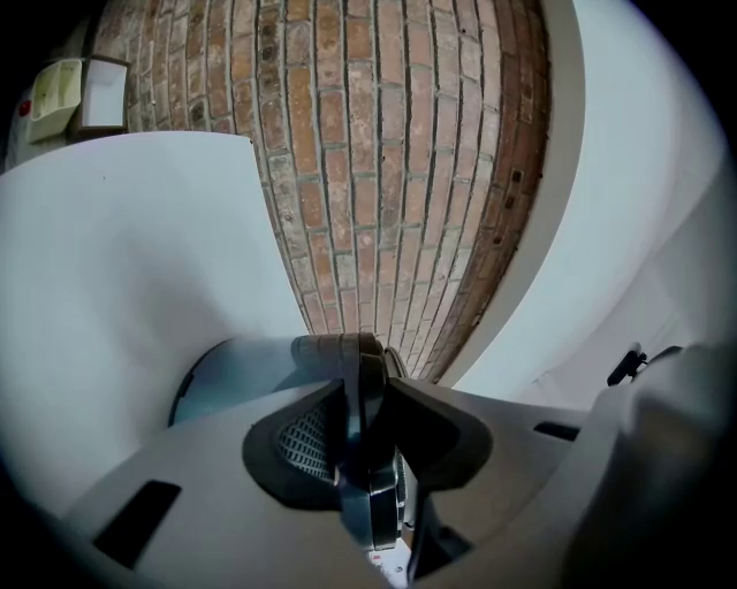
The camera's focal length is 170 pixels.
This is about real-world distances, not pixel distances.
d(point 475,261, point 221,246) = 62.1 centimeters.
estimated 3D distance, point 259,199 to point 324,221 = 14.9 centimeters.
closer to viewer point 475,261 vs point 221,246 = Point 221,246.
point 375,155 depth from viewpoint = 30.5 centimeters.
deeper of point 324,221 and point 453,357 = Point 453,357.
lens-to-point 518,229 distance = 41.8 centimeters.
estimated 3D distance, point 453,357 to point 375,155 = 96.9 centimeters.
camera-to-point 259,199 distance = 30.0 centimeters.
